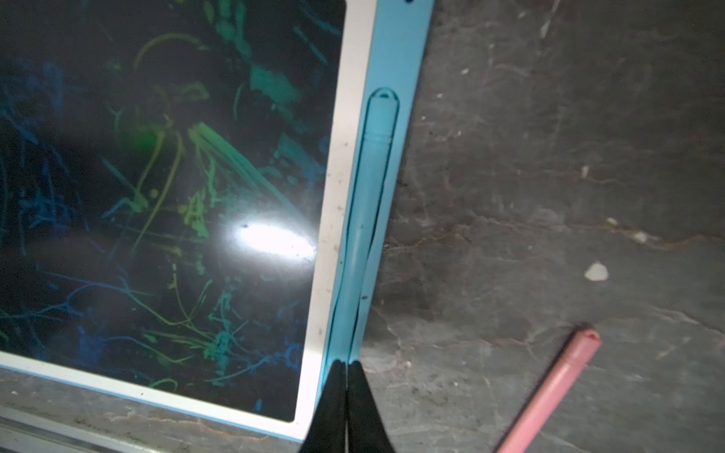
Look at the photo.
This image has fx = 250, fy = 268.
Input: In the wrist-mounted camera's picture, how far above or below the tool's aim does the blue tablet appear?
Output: 7.7 centimeters up
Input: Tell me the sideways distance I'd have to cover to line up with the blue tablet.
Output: 5.3 centimeters left
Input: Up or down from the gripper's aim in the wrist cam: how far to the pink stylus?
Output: 0.4 centimeters up
